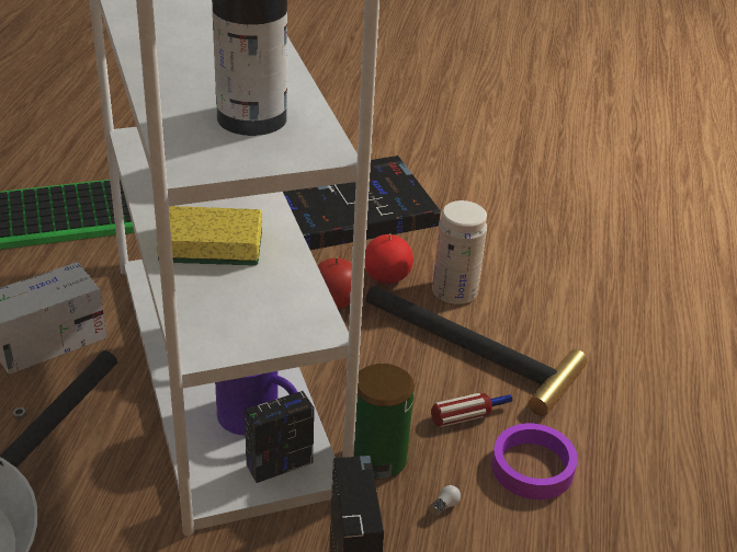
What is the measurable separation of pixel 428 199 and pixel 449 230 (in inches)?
8.92

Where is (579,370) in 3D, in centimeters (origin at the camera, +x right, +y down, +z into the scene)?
(26.5, 11.9, 134.1)

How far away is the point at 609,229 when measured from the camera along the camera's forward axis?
1621 mm

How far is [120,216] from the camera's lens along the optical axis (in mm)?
1419

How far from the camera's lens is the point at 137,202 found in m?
1.224

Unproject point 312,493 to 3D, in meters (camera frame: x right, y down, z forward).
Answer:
(-0.061, 0.234, 1.163)

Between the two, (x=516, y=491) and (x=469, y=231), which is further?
(x=469, y=231)

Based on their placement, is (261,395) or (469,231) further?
(469,231)

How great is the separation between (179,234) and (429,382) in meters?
0.382

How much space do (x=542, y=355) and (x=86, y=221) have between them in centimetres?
66.7

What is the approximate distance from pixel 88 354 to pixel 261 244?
0.318m

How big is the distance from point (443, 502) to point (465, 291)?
361 millimetres

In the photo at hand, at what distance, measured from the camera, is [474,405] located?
49.99 inches

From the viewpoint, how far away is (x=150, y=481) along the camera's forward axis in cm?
118.9

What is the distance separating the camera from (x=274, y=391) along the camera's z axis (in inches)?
47.84

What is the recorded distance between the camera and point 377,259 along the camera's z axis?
1449 millimetres

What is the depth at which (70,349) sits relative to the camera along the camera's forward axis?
134.8 cm

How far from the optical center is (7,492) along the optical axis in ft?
3.741

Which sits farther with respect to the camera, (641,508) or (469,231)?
(469,231)

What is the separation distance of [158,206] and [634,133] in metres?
1.183

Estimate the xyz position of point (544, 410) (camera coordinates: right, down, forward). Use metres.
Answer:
(0.211, 0.161, 1.286)
